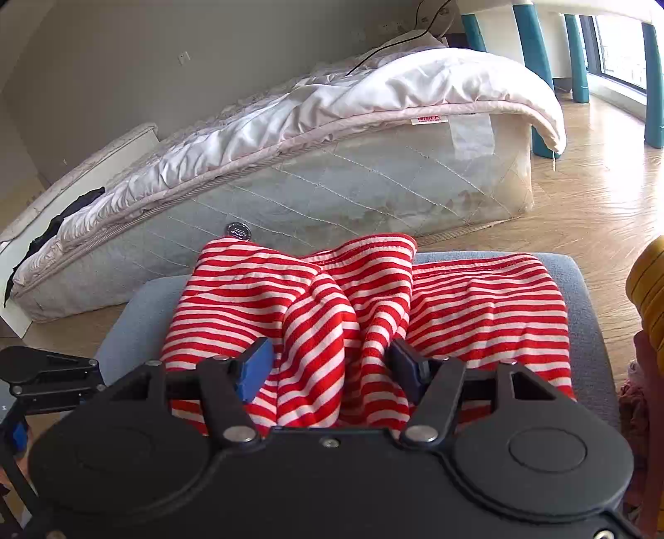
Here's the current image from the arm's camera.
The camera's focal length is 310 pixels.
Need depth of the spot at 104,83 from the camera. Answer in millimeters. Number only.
1828
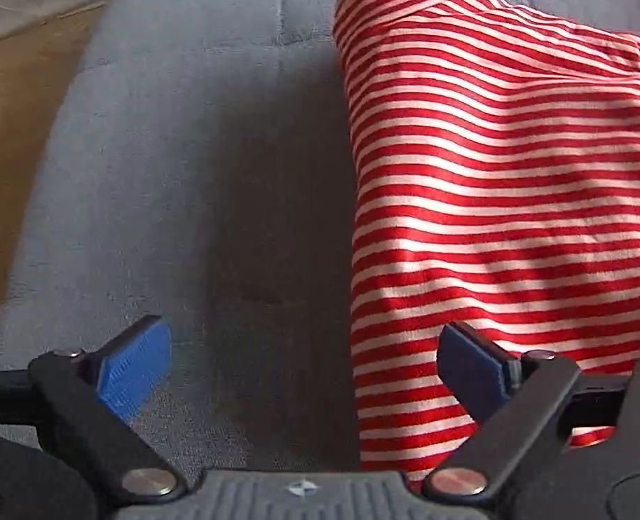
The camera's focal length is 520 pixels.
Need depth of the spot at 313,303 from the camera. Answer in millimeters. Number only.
281
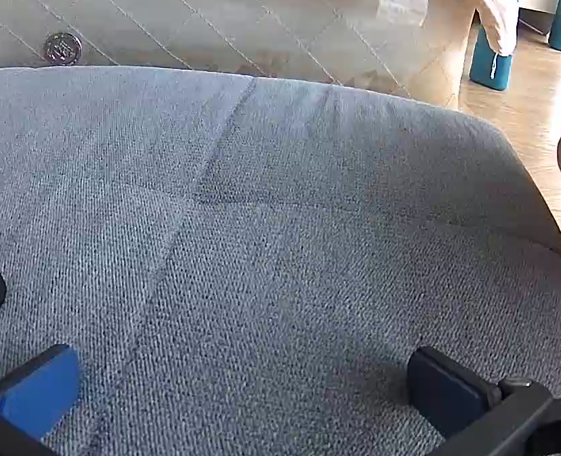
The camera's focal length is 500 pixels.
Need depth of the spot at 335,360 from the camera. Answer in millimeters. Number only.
159
